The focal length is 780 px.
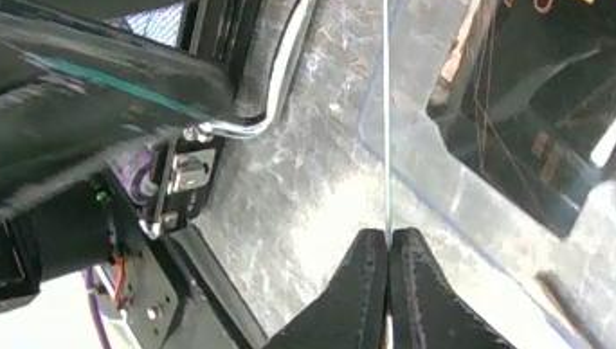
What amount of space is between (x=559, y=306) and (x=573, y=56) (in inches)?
4.41

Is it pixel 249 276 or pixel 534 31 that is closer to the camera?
pixel 534 31

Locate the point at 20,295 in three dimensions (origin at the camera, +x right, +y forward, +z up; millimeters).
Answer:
(-180, 521, -77)

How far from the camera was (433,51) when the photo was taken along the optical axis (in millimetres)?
307

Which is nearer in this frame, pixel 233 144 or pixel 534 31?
pixel 534 31

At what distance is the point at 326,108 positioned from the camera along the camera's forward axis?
37.0 centimetres

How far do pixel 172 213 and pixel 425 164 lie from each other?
183mm

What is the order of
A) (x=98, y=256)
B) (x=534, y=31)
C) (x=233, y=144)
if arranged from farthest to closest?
(x=98, y=256) → (x=233, y=144) → (x=534, y=31)

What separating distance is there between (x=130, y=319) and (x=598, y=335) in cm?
40.8

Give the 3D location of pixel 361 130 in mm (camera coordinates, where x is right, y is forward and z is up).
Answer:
(25, 354, 20)

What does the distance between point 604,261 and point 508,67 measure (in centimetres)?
8.4

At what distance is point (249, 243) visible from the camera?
45.5cm

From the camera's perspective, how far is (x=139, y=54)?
0.538ft

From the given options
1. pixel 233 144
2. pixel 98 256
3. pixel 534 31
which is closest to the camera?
pixel 534 31

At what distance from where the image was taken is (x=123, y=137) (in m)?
0.17

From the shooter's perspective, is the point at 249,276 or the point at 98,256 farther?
the point at 98,256

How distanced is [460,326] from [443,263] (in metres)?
0.24

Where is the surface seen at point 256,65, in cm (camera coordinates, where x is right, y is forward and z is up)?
(-2.4, 39.2, 5.5)

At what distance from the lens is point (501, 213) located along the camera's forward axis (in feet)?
0.98

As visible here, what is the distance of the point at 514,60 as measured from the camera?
22.9cm

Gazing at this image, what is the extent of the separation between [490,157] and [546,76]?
0.116ft

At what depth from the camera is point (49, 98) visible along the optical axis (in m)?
0.16

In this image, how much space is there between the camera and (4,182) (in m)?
0.17
